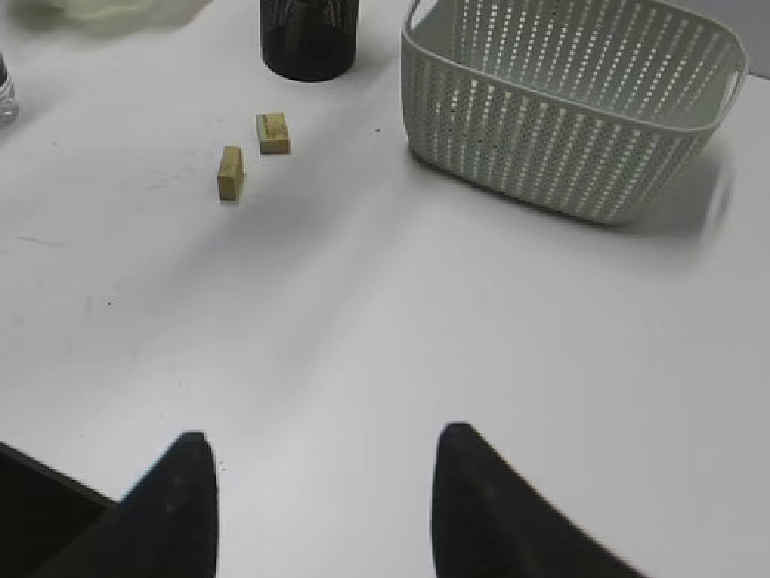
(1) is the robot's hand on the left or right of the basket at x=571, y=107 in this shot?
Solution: left
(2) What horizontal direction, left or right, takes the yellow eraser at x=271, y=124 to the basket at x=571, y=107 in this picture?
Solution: right
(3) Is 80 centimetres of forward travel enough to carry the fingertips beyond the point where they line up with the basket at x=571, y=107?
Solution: yes
